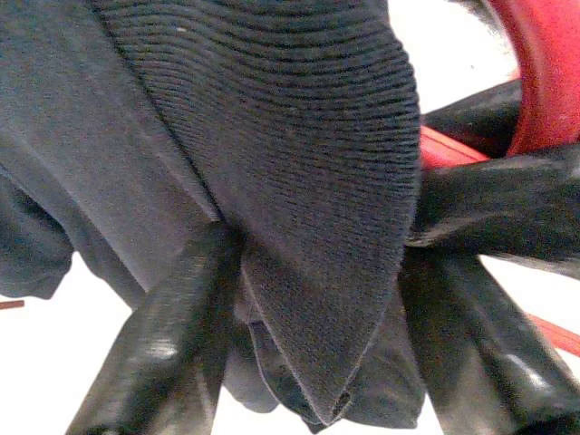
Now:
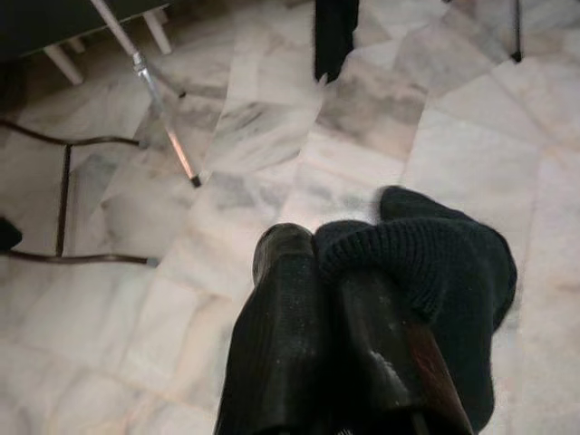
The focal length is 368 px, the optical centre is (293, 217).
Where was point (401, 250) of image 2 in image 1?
moved
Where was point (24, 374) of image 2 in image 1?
out of view
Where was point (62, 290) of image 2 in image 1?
out of view
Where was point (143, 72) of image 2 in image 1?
out of view
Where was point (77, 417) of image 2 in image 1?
out of view
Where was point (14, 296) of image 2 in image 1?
out of view
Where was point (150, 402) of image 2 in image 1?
out of view
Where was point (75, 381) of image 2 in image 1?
out of view
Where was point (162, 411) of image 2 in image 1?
out of view
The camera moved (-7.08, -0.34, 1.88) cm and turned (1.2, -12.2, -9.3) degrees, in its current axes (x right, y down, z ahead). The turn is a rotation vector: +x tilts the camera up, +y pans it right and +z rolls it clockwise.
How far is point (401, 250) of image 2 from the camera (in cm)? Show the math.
In image 1: it moved, so can't triangulate
Depth by eye ≈ 6.9 cm
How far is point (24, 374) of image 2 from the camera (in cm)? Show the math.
In image 1: out of view, so can't triangulate
Depth by eye ≈ 90.5 cm
